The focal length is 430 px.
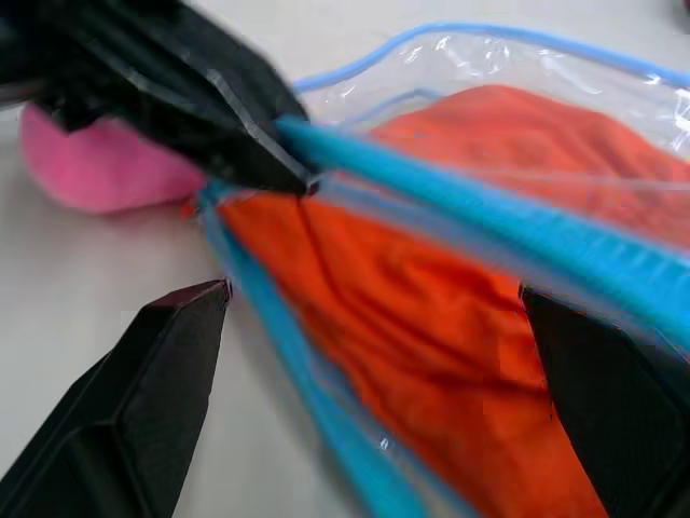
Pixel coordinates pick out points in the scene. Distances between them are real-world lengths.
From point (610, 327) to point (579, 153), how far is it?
6.35 inches

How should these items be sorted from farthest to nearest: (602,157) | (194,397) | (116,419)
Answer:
1. (602,157)
2. (194,397)
3. (116,419)

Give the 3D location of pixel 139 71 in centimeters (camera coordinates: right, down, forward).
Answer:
(-4.2, -3.9, 8.8)

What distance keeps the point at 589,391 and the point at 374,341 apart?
7.7 centimetres

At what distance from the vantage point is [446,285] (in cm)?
14.2

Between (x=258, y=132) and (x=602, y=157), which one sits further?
(x=602, y=157)

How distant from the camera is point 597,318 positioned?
0.072 m

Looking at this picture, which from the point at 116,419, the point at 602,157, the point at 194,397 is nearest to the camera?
the point at 116,419

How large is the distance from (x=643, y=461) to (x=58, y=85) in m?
0.138

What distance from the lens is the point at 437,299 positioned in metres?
0.140

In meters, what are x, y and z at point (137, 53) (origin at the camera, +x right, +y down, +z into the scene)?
(-0.042, -0.043, 0.088)

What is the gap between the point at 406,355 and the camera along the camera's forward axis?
14.0 cm

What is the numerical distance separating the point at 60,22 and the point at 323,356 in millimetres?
117

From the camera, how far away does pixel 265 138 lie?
0.287 feet

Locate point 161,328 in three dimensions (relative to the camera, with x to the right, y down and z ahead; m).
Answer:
(-0.029, 0.011, 0.069)

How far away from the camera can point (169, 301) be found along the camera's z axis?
0.258ft

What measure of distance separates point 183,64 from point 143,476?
7.5 cm

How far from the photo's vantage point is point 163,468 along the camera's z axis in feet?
0.214

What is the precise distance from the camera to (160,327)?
0.227 feet

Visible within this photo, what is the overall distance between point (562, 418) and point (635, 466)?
0.020m

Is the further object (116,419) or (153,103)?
(153,103)

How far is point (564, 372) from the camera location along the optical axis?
0.267ft

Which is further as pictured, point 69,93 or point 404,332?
point 404,332
